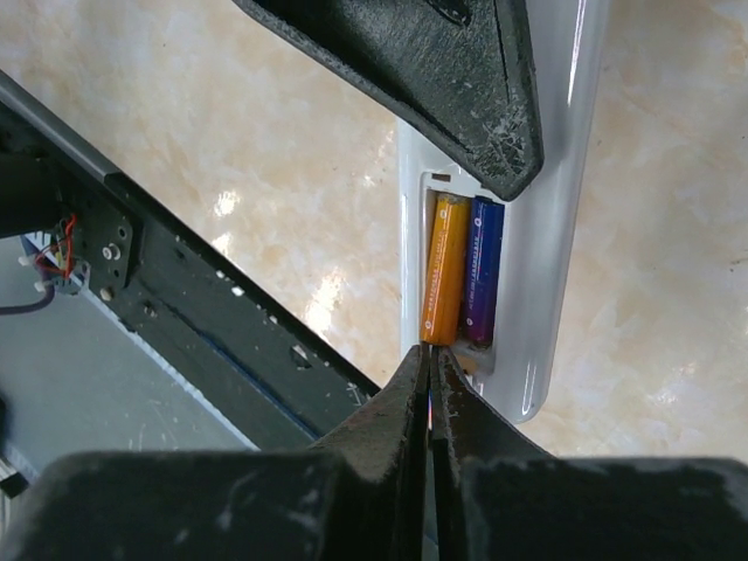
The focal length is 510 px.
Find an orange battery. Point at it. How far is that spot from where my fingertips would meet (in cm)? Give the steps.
Where the fingertips would meet: at (430, 353), depth: about 14.9 cm
Orange battery: at (444, 271), depth: about 13.2 cm
Forward = object depth - fingertip depth = 13.2 - 14.9 = -1.7 cm
Right of the fingertips: about 0.4 cm
Down from the fingertips: about -2.4 cm
Total distance = sqrt(forward^2 + right^2 + down^2) = sqrt((-1.7)^2 + 0.4^2 + (-2.4)^2) = 3.0 cm
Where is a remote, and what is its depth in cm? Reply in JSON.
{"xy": [556, 234], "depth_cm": 12.2}
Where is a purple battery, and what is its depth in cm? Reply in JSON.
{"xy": [483, 271], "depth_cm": 12.9}
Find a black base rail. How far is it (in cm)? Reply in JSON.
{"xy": [217, 316], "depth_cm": 37.1}
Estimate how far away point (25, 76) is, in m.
0.390
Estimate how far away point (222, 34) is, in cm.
29.2
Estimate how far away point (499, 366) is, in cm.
14.1
